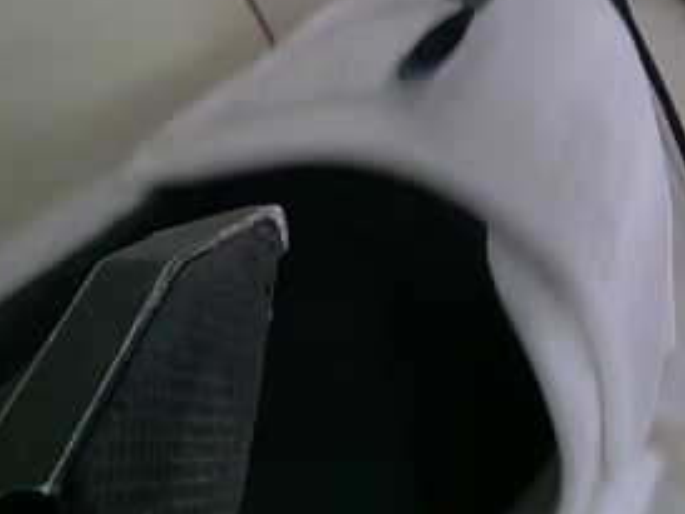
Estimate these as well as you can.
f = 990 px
The scene depth at the surface at (595, 13) is 192 mm.
The scene depth at the surface at (131, 58) is 190 mm.
The scene depth at the surface at (86, 94) is 180 mm.
The scene depth at the surface at (568, 510) is 152 mm.
The scene depth at the surface at (56, 384) is 72 mm.
The scene depth at the surface at (51, 241) is 165 mm.
